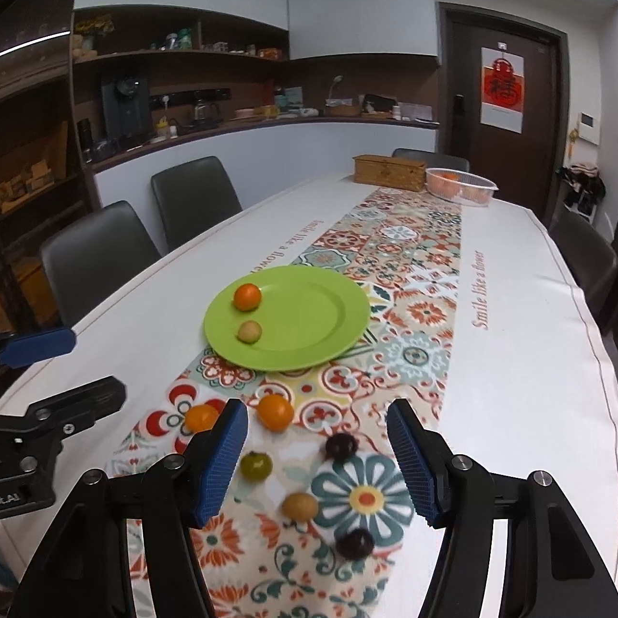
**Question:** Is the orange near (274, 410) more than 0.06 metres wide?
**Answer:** No.

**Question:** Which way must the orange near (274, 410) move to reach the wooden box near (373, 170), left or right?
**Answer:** Right.

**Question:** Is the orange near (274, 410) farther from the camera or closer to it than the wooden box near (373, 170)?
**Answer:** Closer.

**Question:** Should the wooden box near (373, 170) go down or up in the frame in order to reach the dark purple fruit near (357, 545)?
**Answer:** Down.

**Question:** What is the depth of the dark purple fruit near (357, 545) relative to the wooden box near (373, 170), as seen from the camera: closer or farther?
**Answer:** Closer.

